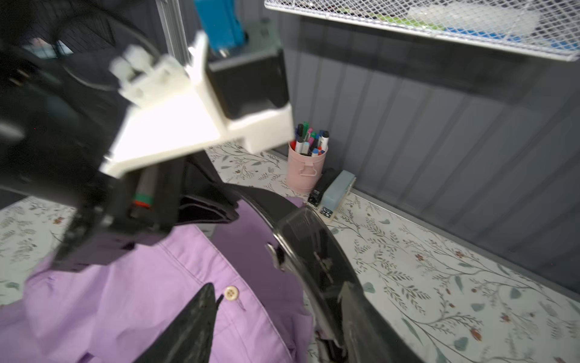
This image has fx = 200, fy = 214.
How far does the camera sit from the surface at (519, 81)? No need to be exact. Approximately 31 cm.
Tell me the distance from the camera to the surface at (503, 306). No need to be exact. Approximately 37 cm.
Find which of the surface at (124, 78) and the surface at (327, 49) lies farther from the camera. The surface at (327, 49).
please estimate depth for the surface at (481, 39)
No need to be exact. Approximately 23 cm.
